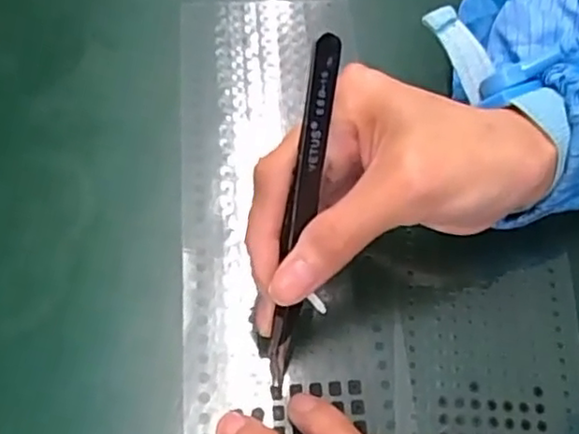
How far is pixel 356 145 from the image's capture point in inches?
8.18

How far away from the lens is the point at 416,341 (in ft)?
0.89

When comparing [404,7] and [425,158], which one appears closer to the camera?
[425,158]

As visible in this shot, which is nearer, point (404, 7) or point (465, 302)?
point (465, 302)

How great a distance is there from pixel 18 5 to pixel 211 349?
0.627 ft

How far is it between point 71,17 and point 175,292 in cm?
14.6

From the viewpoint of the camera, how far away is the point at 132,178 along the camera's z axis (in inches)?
10.69

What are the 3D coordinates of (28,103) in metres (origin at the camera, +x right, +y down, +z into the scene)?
(-0.111, -0.048, 0.285)

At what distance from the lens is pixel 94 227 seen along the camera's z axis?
10.28 inches

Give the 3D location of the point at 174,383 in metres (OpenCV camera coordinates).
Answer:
(-0.041, 0.059, 0.236)

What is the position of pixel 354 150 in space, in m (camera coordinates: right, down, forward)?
(0.020, -0.021, 0.208)

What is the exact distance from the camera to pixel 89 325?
242 mm

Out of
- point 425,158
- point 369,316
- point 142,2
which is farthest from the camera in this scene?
point 142,2

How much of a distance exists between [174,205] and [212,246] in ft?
0.08

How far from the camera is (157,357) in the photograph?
23.9 centimetres

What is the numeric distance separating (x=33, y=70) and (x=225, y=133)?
0.296 ft

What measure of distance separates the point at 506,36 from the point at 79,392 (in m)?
0.20

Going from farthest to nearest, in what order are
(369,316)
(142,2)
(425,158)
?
(142,2) → (369,316) → (425,158)

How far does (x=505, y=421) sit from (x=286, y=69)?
0.571 feet

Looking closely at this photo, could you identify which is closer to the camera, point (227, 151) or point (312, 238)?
point (312, 238)

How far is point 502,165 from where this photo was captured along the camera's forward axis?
0.677 feet

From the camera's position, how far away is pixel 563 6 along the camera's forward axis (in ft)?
0.82

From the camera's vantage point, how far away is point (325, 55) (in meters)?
0.19
